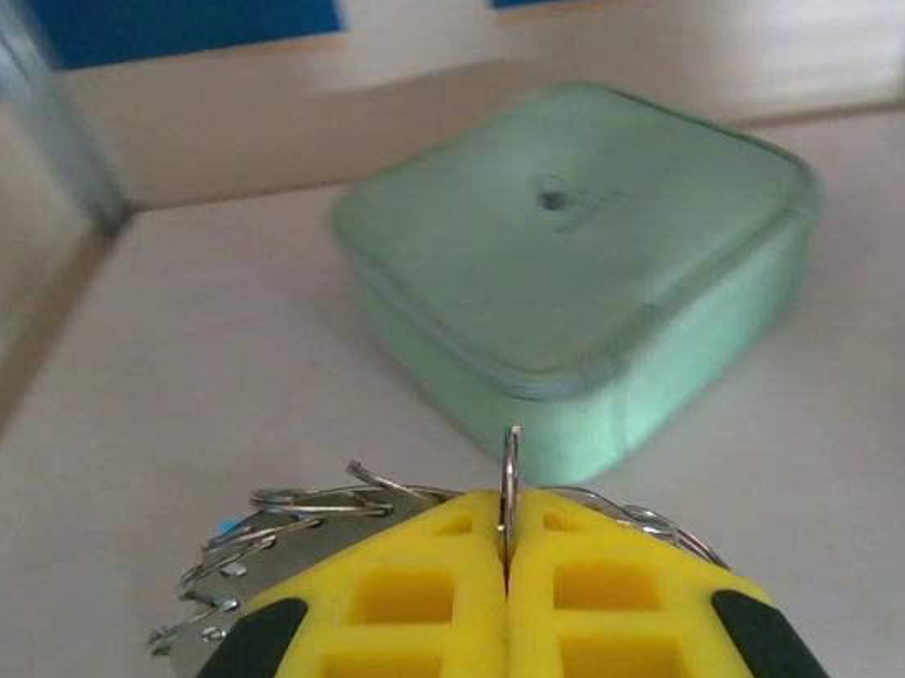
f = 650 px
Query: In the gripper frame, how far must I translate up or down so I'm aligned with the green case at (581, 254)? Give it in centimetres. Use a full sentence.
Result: The up/down move of the end effector in its own frame that lines it up with the green case at (581, 254) is 6.9 cm down.
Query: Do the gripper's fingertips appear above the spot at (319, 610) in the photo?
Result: Yes.
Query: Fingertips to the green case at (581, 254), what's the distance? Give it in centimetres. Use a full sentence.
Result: From the fingertips, the distance to the green case at (581, 254) comes to 27.7 cm.
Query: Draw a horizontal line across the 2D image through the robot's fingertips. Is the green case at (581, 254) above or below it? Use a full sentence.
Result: In the 2D image, the green case at (581, 254) is above the robot's fingertips.
